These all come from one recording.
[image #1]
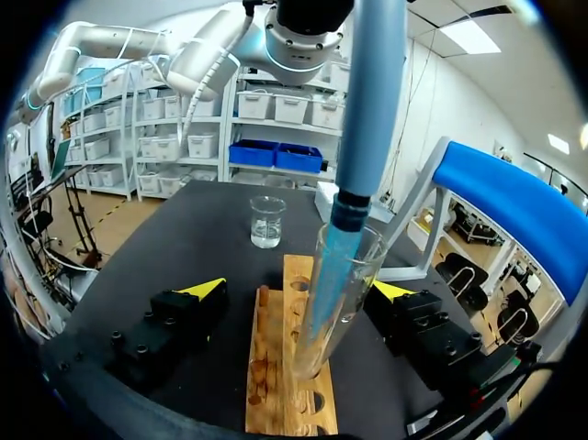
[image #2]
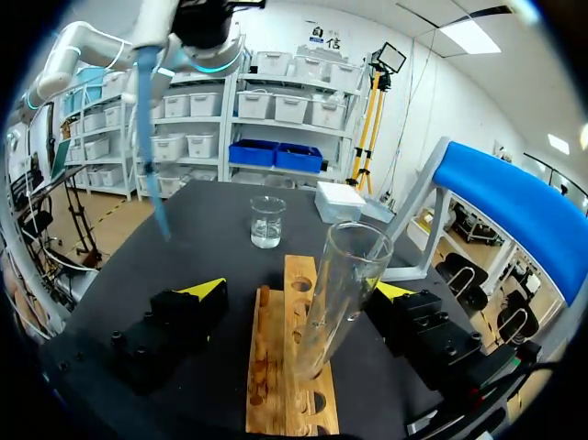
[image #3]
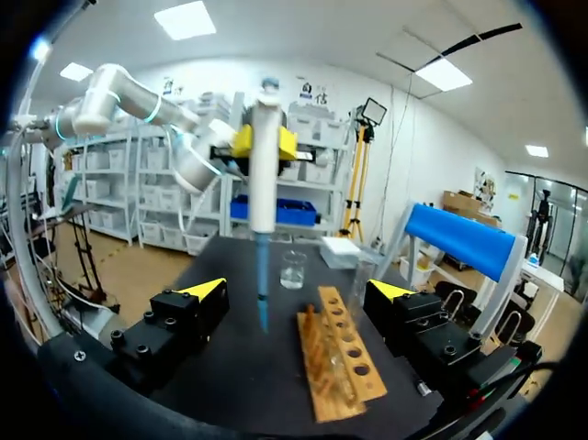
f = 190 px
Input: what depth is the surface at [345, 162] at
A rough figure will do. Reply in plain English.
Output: The depth is 218 centimetres.
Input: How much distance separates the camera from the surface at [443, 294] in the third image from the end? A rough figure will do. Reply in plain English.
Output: The depth is 29 centimetres.
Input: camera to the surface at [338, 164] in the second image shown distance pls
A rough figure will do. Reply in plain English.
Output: The depth is 215 centimetres.
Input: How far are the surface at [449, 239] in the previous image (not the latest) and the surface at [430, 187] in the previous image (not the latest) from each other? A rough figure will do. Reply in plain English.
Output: Estimated: 223 centimetres.
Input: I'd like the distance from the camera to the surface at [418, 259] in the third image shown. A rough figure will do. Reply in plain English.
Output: 188 centimetres from the camera.
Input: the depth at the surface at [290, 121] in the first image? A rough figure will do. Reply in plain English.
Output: Looks like 152 centimetres.
